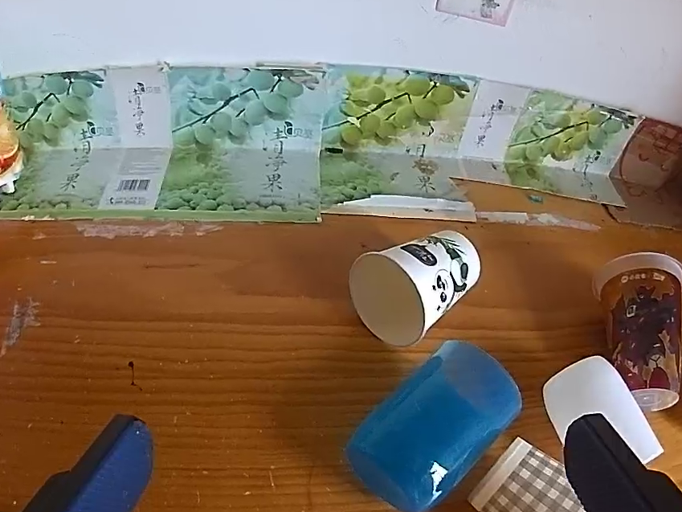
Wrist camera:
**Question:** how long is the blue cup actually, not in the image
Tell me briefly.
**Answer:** From one end to the other, the blue cup is roughly 11 centimeters.

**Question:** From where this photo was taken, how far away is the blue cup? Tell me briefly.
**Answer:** The range from the camera to the blue cup is 26 centimeters.

